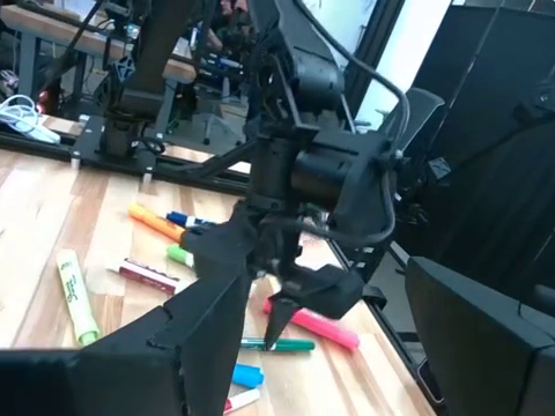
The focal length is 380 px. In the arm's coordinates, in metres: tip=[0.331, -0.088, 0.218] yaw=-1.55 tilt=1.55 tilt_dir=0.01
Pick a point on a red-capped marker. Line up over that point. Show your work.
Red-capped marker: pixel (245, 398)
Where the gripper would land: below the image
Error right in the image ≈ 0.010 m
Error up in the image ≈ 0.149 m
Image right, in the arm's axes = (cos(yaw), sin(yaw)) = (cos(-1.55), sin(-1.55)) = (0.021, -1.000)
Image up, in the arm's axes = (-sin(yaw), cos(yaw)) = (1.000, 0.021)
Move = error right × image right + error up × image up = 0.010 × (0.021, -1.000) + 0.149 × (1.000, 0.021) = (0.149, -0.007) m
New position = tip + move = (0.331, -0.088) + (0.149, -0.007) = (0.480, -0.095) m
Length of the move = √(0.149² + (-0.007)²) = 0.149 m
Lined up already (within 0.02 m)? 0.149 ≥ 0.02, so no
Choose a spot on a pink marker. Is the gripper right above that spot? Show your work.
Pink marker: pixel (348, 341)
Where the gripper would land: below the image
Error right in the image ≈ 0.118 m
Error up in the image ≈ 0.253 m
Image right, in the arm's axes = (cos(yaw), sin(yaw)) = (cos(-1.55), sin(-1.55)) = (0.021, -1.000)
Image up, in the arm's axes = (-sin(yaw), cos(yaw)) = (1.000, 0.021)
Move = error right × image right + error up × image up = 0.118 × (0.021, -1.000) + 0.253 × (1.000, 0.021) = (0.255, -0.113) m
New position = tip + move = (0.331, -0.088) + (0.255, -0.113) = (0.586, -0.201) m
Length of the move = √(0.255² + (-0.113)²) = 0.279 m
Lined up (within 0.02 m)? 0.279 ≥ 0.02, so no
